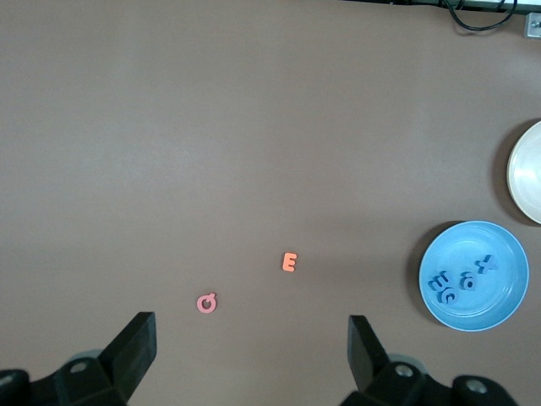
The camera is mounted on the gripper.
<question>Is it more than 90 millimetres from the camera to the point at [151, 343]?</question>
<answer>yep</answer>
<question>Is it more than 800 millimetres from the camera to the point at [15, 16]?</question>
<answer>nope</answer>
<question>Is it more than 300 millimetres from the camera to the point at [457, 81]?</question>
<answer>yep</answer>
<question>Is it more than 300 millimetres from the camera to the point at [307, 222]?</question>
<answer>yep</answer>
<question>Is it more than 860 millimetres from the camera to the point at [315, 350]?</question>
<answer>nope</answer>
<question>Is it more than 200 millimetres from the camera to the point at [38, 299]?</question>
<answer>yep</answer>
